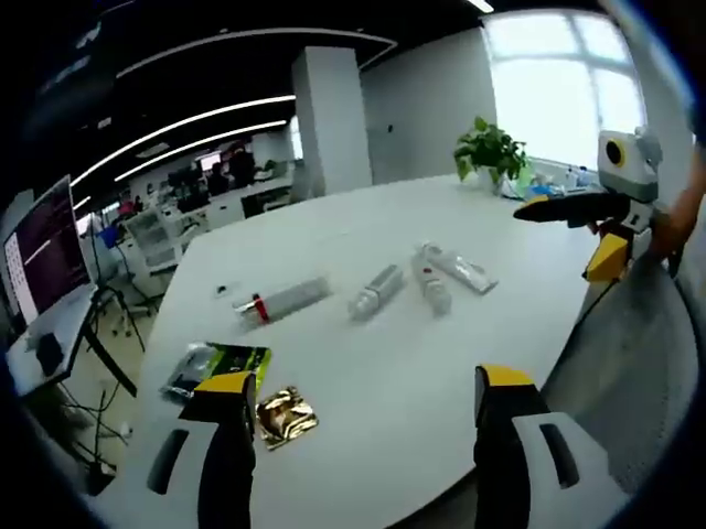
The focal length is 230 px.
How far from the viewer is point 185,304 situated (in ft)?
1.33

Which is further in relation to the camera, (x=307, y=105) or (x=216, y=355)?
(x=307, y=105)

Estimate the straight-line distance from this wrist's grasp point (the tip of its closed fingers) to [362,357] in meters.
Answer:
0.15

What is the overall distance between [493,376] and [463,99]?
297.1 cm

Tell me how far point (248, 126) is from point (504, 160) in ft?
16.93

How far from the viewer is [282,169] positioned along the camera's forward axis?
11.434ft

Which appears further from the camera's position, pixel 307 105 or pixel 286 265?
pixel 307 105

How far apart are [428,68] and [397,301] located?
324.9 cm

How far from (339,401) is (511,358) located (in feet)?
0.67

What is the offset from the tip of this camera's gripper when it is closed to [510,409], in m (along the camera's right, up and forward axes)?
(0.058, -0.002, -0.065)

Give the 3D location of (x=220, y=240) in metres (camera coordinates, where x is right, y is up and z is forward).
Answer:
(-0.522, 0.091, 0.779)

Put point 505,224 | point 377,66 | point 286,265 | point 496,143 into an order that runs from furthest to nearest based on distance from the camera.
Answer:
point 377,66 → point 496,143 → point 505,224 → point 286,265

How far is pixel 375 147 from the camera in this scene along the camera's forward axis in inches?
139.84

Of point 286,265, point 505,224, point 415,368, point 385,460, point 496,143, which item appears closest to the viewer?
point 385,460

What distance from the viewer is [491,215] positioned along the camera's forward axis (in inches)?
26.00

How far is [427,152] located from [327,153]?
1.32 m

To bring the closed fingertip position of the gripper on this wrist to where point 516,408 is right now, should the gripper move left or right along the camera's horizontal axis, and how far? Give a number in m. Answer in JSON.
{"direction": "right", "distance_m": 0.061}

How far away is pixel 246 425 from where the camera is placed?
0.06 meters

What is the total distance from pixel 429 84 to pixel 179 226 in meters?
3.35

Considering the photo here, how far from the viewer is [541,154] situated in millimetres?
1569

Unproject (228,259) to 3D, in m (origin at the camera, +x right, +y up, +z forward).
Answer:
(-0.363, 0.015, 0.593)

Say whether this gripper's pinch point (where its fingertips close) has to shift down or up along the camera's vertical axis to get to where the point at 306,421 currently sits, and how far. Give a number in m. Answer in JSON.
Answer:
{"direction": "down", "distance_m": 0.107}

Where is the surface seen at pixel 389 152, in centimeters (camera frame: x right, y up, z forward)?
(50.8, 175.4, 334.7)

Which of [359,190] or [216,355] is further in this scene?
[359,190]

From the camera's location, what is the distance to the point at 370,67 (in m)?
2.90

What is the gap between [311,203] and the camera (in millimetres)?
1075

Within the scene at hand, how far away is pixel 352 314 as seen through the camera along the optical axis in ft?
1.11
